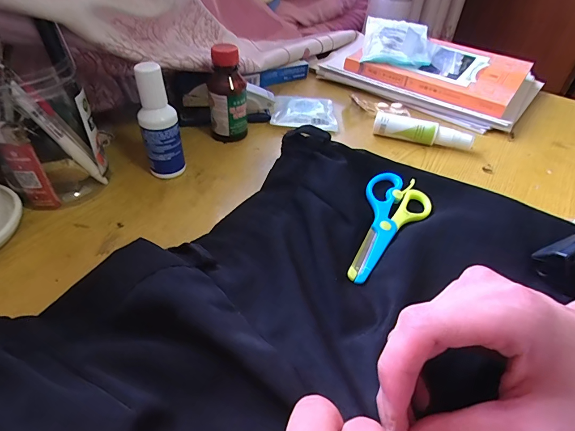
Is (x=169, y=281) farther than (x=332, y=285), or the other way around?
(x=332, y=285)

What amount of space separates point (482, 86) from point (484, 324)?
17.33 inches

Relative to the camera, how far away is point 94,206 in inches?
12.62

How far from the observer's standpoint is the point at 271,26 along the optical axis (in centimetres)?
61.3

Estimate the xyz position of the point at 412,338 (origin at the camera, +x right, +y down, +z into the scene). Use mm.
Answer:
(53, 52, 151)

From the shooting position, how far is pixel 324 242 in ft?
0.890

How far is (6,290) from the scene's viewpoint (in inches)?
10.01

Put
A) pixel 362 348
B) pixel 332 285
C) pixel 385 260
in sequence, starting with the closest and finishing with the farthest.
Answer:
pixel 362 348
pixel 332 285
pixel 385 260

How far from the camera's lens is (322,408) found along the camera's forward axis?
142 millimetres

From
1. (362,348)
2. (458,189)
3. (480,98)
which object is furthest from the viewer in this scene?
(480,98)

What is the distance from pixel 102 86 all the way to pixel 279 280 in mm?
325

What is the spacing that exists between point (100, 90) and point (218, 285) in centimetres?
30.4

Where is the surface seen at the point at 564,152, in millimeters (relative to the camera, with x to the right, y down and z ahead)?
(340, -78, 435)

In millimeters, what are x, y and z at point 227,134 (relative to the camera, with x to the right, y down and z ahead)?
(-69, -92, 402)

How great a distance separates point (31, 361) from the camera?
0.602 ft

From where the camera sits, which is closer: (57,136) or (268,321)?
(268,321)

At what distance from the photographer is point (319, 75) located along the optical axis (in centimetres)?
55.0

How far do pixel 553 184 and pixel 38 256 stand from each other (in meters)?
0.500

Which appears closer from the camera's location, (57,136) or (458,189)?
(57,136)

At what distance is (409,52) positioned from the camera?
503 mm

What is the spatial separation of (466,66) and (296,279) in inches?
18.66

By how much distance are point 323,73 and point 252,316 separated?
432 millimetres

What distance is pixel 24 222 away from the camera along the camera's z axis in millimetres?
303
